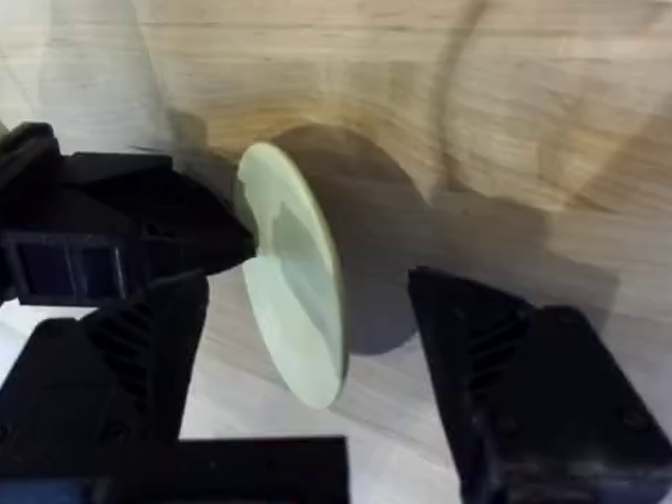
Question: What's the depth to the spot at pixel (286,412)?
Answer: Estimated at 30.9 centimeters.

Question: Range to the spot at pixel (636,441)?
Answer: 11.1 centimeters, roughly.

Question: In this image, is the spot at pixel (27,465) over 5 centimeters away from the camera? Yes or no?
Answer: Yes.

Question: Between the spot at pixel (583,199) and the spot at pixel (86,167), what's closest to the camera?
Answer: It's the spot at pixel (583,199).

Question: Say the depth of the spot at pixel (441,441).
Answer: 24.5 centimeters from the camera.

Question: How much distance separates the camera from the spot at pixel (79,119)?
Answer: 31.5 centimeters or so.

